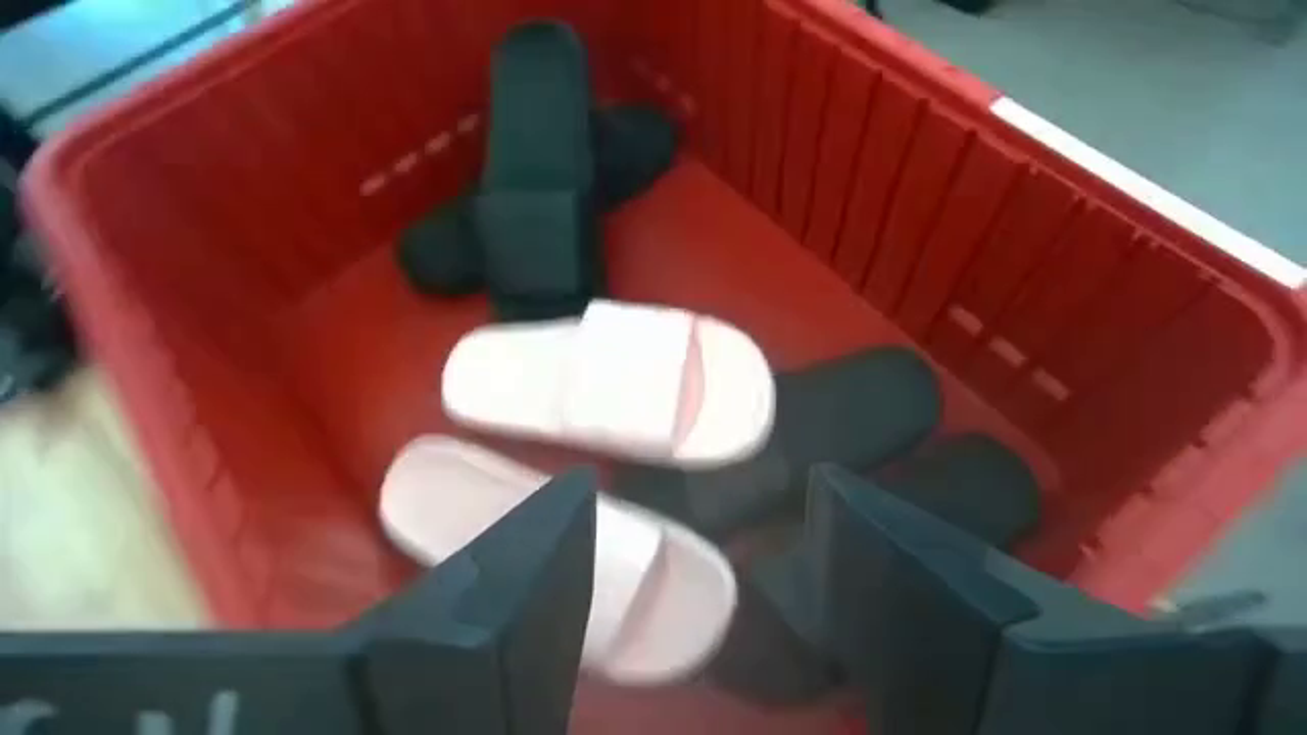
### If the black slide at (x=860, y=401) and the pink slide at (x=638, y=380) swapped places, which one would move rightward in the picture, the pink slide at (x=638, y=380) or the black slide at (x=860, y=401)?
The pink slide

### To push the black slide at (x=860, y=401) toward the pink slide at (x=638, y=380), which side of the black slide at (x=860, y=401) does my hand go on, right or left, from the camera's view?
Right

